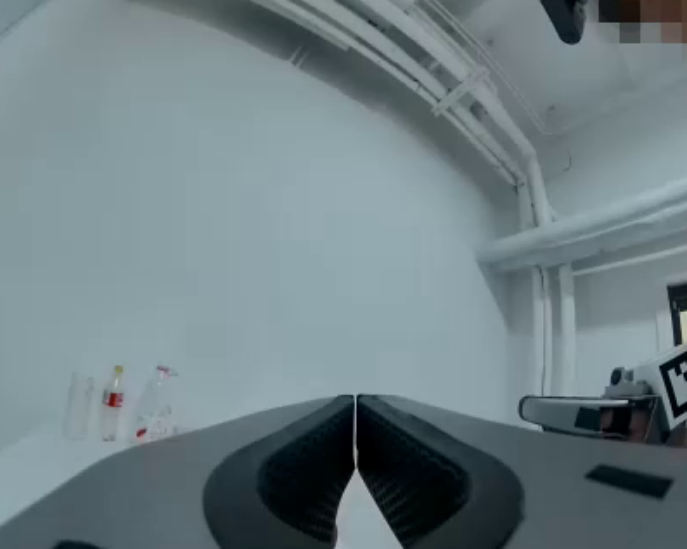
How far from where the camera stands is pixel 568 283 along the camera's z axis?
142.8 cm

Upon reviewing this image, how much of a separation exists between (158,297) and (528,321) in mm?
2287

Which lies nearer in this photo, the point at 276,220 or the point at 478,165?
the point at 276,220

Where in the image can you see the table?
(6,475)

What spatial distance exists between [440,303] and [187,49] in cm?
196.3

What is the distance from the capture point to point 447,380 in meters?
1.406

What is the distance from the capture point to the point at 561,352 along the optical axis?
1.359 metres

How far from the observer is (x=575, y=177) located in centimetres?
145.5

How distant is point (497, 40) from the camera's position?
1.320 metres

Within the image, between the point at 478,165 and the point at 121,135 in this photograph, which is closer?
the point at 121,135

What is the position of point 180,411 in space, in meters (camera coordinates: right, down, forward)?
(-0.547, 0.460, 0.748)

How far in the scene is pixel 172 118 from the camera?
2.929 ft

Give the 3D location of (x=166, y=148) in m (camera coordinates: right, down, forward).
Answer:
(-0.707, -0.499, 0.872)

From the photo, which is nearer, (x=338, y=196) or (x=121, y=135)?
(x=121, y=135)

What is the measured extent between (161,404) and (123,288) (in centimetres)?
39.7

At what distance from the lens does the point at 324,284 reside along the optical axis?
1.124 metres

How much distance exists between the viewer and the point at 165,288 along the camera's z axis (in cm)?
80.5

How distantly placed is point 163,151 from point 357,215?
909mm
